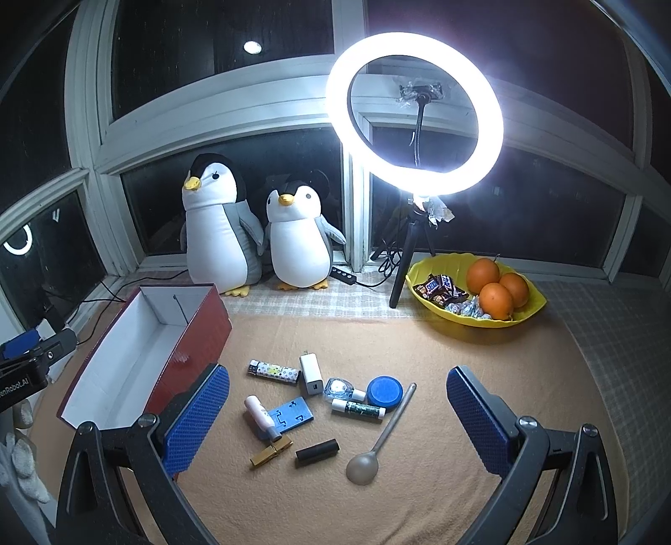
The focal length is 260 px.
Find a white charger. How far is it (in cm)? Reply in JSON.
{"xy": [310, 374], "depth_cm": 33.5}
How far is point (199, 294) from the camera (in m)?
0.41
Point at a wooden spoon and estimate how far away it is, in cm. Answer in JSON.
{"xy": [384, 436], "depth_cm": 28.6}
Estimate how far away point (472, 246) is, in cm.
58.1
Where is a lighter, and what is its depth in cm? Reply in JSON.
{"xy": [274, 371], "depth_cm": 36.5}
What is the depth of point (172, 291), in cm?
40.1
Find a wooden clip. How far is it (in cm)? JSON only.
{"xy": [270, 451], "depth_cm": 26.5}
